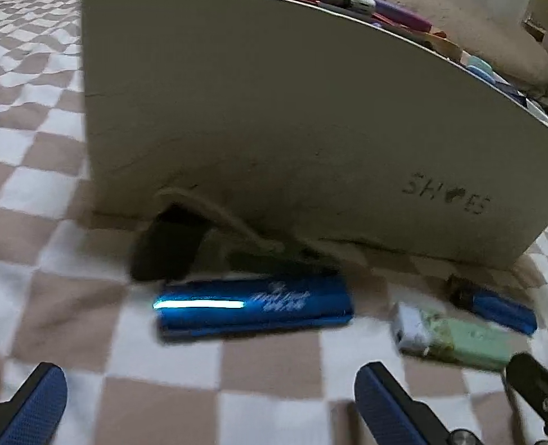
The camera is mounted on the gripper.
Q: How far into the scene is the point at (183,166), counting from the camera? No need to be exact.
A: Around 0.15 metres.
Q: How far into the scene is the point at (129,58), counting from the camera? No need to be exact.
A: Around 0.11 metres.
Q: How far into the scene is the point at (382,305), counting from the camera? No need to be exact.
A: Around 0.16 metres.
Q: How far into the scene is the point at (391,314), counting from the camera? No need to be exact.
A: Around 0.15 metres.
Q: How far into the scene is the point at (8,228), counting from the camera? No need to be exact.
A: Around 0.12 metres.
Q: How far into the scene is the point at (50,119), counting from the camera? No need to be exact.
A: Around 0.20 metres.
